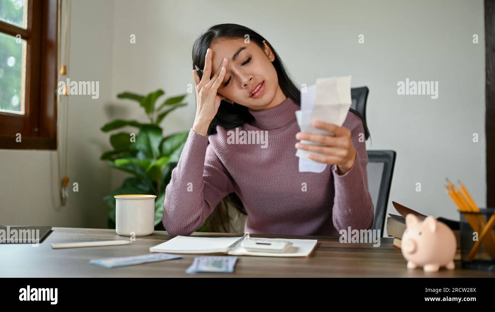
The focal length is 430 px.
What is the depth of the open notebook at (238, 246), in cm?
93.6
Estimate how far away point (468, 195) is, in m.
0.736
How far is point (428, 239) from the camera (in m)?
0.715
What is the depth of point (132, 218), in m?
1.120
